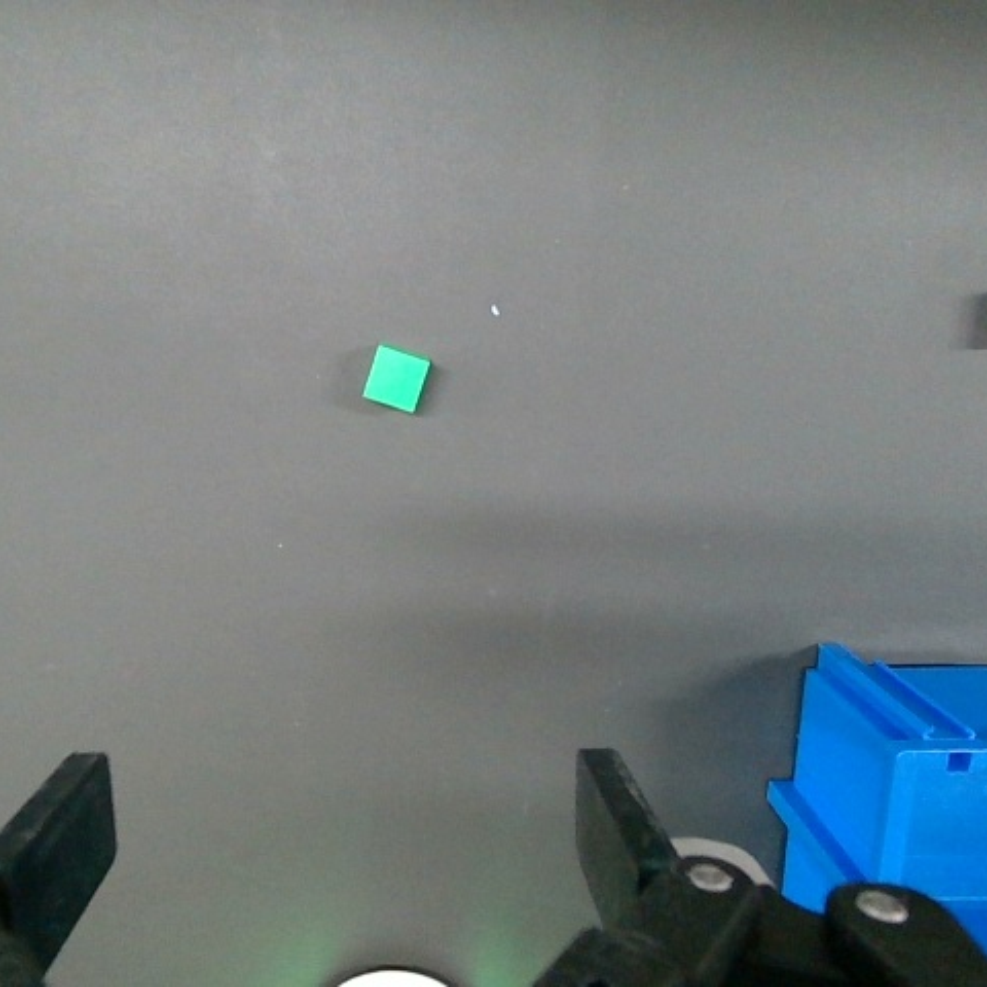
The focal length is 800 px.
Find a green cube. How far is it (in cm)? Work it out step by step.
Pixel: (397, 375)
Edge pixels: (388, 404), (405, 353)
Size in the image = sqrt((405 - 388)^2 + (404 - 353)^2) = 54 px
Actual size ≈ 3.6 cm
Distance from the camera = focal length * actual size / size in the image = 800 * 3.6 / 54 = 53.3 cm
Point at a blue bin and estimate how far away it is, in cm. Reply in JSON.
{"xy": [899, 782], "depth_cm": 46.6}
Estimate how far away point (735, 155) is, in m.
0.516
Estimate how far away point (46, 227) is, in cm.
53.4
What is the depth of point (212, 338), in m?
0.549
